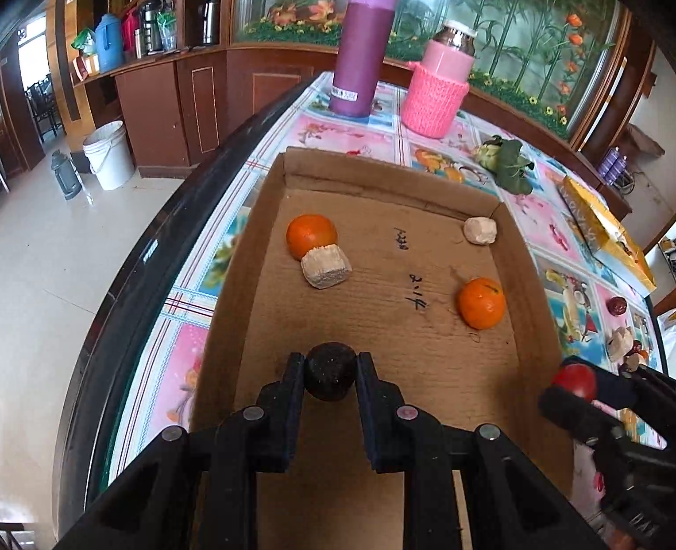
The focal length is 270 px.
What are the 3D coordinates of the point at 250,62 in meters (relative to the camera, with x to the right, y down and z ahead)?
(-0.382, -0.964, 0.903)

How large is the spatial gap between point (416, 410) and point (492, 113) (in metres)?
1.369

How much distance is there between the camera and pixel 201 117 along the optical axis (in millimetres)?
1067

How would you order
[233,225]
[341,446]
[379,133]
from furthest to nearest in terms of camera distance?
1. [379,133]
2. [233,225]
3. [341,446]

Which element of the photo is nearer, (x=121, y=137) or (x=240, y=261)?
(x=240, y=261)

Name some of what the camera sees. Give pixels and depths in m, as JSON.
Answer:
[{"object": "dark round fruit", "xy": [330, 371], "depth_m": 0.110}]

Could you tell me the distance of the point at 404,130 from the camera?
346 mm

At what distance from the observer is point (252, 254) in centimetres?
15.8

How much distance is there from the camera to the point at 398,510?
101 millimetres

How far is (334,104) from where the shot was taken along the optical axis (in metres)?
0.337

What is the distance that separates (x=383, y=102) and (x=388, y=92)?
63mm

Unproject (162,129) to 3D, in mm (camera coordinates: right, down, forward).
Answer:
(-883, -761, 1031)

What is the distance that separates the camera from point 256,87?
1014 millimetres

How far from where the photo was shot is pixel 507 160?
29.3 cm

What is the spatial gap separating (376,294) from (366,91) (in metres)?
0.304

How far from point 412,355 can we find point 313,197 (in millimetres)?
145

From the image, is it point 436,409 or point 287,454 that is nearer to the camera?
point 287,454

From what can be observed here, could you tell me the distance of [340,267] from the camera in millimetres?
150
